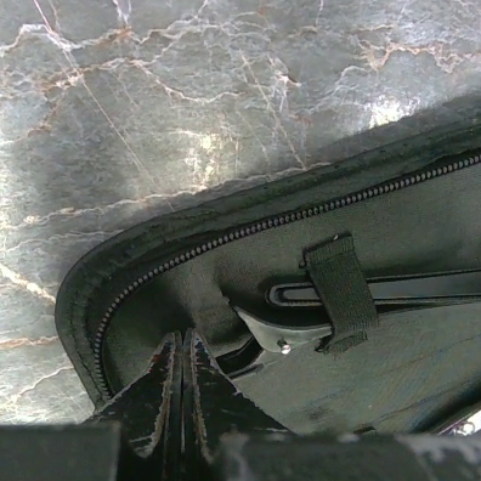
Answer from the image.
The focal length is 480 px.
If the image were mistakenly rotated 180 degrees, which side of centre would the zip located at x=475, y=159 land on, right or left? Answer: Left
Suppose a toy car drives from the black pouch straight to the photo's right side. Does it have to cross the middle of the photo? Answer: No
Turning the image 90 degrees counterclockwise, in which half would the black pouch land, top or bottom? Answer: Top
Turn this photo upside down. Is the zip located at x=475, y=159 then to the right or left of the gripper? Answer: Left
